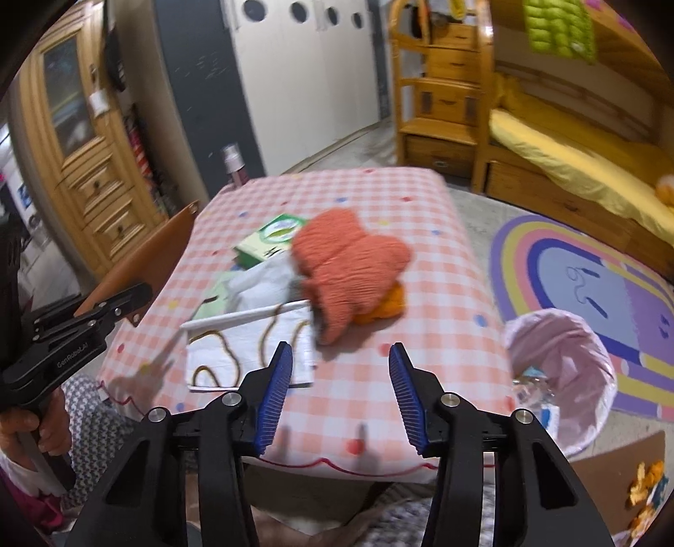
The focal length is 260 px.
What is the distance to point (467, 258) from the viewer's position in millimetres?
280

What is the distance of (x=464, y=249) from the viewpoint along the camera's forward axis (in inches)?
11.44

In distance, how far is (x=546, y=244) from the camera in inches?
33.68

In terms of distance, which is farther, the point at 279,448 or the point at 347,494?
the point at 347,494

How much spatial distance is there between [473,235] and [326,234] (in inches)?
35.92

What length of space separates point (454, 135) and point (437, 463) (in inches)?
55.07

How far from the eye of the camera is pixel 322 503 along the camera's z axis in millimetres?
414

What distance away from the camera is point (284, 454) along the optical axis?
15.7cm

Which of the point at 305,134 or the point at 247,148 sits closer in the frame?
the point at 247,148

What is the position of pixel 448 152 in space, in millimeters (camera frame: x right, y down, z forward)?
(586, -725, 1184)

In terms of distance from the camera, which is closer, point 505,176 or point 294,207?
point 294,207

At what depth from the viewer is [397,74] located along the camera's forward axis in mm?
928

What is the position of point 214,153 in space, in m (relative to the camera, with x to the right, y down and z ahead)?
(-0.583, -0.618, 0.990)

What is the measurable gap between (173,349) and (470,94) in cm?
168.9

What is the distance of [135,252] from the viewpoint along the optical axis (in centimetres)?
15.7

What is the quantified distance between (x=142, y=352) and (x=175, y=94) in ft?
3.518

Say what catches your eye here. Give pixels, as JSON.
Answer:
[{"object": "rainbow rug", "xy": [589, 286]}]

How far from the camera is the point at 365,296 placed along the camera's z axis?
185 mm
